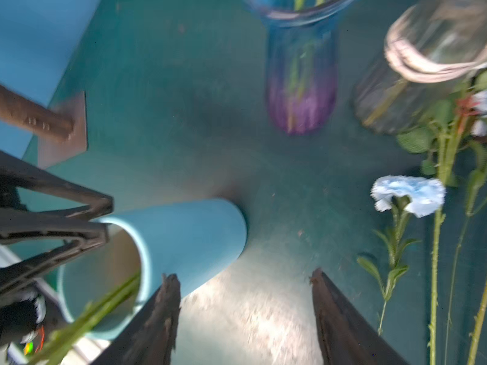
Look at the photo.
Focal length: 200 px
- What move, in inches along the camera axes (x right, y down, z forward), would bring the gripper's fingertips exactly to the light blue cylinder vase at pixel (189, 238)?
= [-1.8, 0.1, 3.1]
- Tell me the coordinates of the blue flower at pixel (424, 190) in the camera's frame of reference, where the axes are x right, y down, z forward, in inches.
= [8.6, 0.8, 9.6]
